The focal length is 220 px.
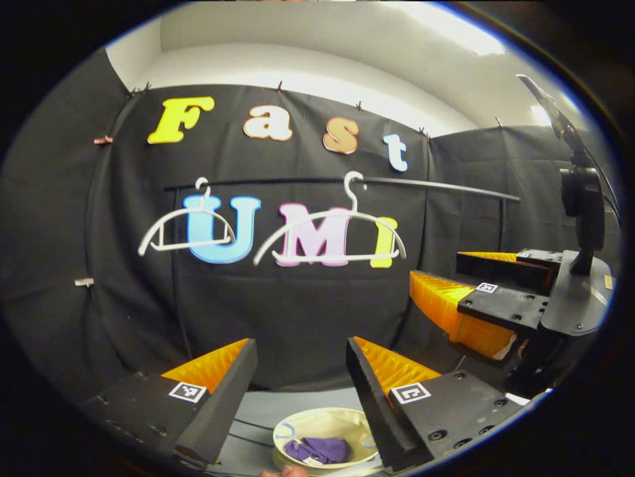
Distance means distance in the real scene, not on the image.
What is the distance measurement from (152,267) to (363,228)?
1015 mm

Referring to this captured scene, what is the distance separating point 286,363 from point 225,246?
75.9cm

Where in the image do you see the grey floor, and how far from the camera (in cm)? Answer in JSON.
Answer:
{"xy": [311, 398], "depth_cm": 87.9}

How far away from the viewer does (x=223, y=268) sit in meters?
0.814

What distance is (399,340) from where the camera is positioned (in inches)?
47.54

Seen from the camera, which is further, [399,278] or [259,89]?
[399,278]

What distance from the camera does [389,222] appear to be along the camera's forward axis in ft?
3.577

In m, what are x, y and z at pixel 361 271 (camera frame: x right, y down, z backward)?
(0.222, 0.189, -1.030)

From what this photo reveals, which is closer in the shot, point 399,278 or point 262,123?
point 262,123

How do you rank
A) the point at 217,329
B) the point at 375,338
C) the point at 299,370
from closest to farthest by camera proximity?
the point at 217,329 < the point at 299,370 < the point at 375,338

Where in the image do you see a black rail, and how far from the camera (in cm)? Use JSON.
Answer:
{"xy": [443, 187], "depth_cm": 37.3}

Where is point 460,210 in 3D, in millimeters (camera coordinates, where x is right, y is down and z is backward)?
(830, -184, -1009)

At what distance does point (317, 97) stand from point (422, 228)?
1059 millimetres

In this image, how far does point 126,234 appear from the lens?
632mm

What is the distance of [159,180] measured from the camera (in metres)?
0.682

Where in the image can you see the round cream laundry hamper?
[303,423]

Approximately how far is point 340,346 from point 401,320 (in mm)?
455

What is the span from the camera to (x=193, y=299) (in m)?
0.774

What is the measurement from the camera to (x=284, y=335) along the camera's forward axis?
913mm

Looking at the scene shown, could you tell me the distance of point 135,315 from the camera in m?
0.658
